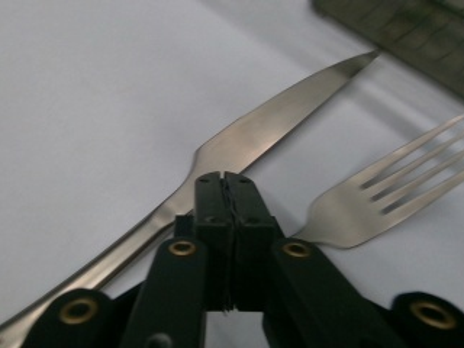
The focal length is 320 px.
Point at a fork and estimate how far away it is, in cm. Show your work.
Pixel: (371, 200)
Edge pixels: (378, 161), (410, 215)
Apparent span = sqrt((410 - 378)^2 + (215 - 161)^2) = 63 px
Physical span ≈ 2.4 cm
Depth = focal length * physical span / apparent span = 320 * 2.4 / 63 = 12.2 cm
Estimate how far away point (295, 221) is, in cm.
12.3
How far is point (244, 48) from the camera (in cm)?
16.1
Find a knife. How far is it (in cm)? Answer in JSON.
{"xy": [244, 141], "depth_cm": 13.5}
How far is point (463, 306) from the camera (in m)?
0.106
